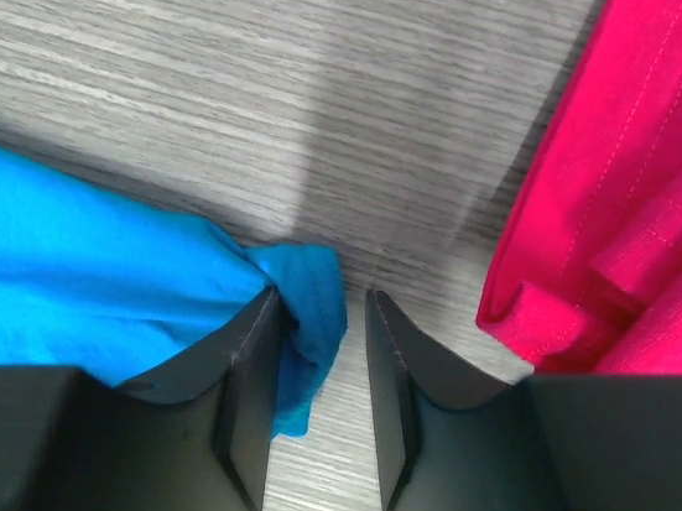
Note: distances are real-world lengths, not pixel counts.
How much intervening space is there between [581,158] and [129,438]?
114mm

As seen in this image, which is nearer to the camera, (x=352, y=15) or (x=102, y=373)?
(x=352, y=15)

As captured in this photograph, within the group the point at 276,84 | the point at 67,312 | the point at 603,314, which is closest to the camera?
the point at 603,314

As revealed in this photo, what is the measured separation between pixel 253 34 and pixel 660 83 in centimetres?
10.1

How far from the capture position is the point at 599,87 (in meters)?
0.12

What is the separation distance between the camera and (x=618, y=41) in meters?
0.11

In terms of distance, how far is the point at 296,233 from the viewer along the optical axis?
14.8 cm

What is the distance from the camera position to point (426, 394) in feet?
0.23

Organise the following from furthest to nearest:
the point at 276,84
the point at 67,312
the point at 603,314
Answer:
the point at 67,312 → the point at 276,84 → the point at 603,314

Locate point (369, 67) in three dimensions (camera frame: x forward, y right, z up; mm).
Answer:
(130, 8, 51)

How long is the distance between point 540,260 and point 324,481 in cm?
11.4

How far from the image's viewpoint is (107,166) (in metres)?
0.15

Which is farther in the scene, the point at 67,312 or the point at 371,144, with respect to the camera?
the point at 67,312

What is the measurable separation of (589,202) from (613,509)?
0.10 meters

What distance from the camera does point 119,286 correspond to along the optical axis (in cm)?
15.2

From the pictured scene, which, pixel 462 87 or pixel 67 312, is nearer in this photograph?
pixel 462 87

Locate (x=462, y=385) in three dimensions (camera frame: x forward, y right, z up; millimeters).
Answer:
(77, 19, -20)

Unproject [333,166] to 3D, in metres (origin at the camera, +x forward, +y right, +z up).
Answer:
(0.140, -0.002, 0.026)

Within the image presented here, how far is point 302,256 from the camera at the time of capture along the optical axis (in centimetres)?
14.5

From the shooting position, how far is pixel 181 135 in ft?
0.46

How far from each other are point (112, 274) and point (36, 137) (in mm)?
48

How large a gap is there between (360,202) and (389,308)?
0.116 ft

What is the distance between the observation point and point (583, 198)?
0.12 meters
